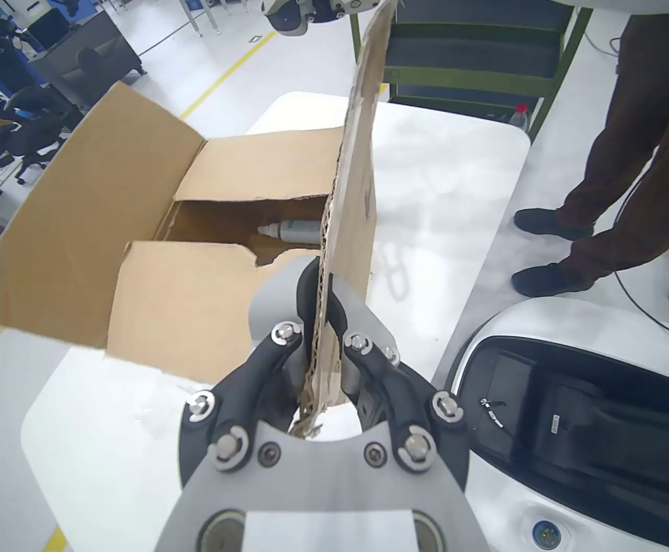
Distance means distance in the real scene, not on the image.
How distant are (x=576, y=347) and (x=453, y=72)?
2.878ft

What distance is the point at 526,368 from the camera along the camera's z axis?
601 millimetres

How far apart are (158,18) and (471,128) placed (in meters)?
5.607

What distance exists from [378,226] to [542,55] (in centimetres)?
103.3

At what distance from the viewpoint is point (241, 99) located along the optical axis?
1874mm

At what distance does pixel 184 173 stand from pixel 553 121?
5.695 ft

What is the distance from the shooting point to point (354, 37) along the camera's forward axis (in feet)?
2.664

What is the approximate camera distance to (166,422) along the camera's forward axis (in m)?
0.365

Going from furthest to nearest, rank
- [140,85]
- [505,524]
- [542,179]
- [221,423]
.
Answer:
[140,85], [542,179], [505,524], [221,423]

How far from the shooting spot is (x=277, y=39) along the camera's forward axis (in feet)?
7.206

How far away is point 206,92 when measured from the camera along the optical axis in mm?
2057

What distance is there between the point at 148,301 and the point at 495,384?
74.9cm

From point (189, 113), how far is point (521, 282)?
2537mm

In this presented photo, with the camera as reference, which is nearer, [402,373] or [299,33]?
[402,373]

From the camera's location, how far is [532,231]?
969 millimetres

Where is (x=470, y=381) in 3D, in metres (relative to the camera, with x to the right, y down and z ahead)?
(0.372, 0.266, 0.622)

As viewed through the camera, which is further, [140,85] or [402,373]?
[140,85]

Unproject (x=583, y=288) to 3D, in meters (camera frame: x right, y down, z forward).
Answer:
(0.866, 0.036, 0.779)

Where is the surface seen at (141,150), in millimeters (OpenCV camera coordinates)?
(-230, -159, 299)

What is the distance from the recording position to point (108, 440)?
0.373 metres

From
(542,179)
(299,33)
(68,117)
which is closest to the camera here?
(299,33)

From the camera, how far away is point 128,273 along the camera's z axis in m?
0.284

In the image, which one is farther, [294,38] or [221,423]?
[294,38]
